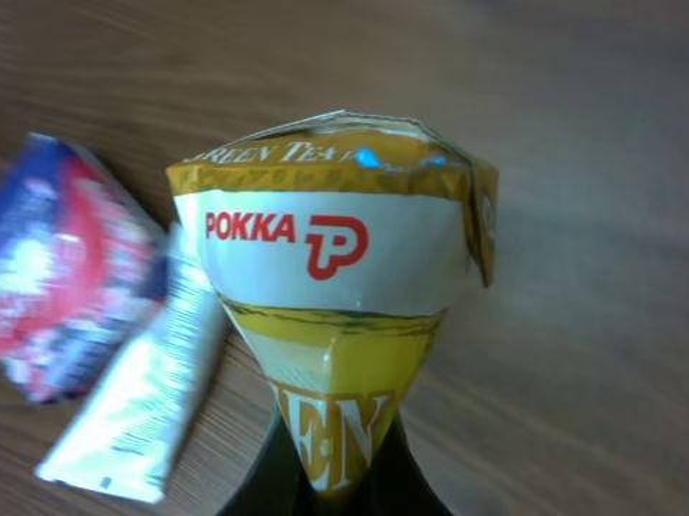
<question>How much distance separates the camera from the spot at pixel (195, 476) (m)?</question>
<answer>0.31 metres</answer>
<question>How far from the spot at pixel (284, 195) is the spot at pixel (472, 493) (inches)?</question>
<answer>10 inches</answer>
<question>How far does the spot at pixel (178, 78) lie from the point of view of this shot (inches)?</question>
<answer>13 inches</answer>
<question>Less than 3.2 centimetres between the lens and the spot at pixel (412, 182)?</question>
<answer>no</answer>
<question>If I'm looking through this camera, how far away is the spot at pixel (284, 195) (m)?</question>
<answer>0.07 metres</answer>
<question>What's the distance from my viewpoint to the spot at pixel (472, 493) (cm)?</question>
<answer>26 centimetres</answer>
